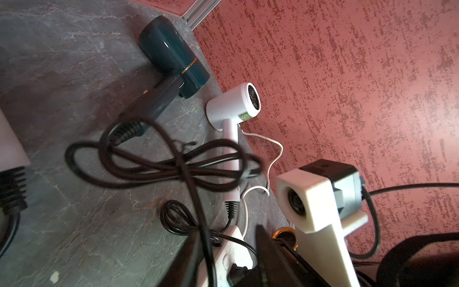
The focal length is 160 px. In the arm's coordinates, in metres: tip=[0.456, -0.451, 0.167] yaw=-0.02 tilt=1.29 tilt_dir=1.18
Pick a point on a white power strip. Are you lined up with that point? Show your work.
White power strip: pixel (232, 253)
Spot straight below the gripper: (116, 250)
Gap right in the image ≈ 0.166 m
Gap up in the image ≈ 0.004 m
Image right, in the arm's axes = (cos(yaw), sin(yaw)) = (cos(-0.02), sin(-0.02)) = (1.000, -0.020)
Image up, in the arm's axes = (-sin(yaw), cos(yaw)) = (0.020, 1.000)
Move = gap right × image right + gap up × image up = 0.166 × (1.000, -0.020) + 0.004 × (0.020, 1.000) = (0.166, 0.001) m
Target = tip + move = (0.456, -0.451) + (0.166, 0.001) = (0.622, -0.450) m
Length of the move = √(0.166² + 0.001²) = 0.166 m
Lined up (within 0.02 m)? 0.166 ≥ 0.02, so no
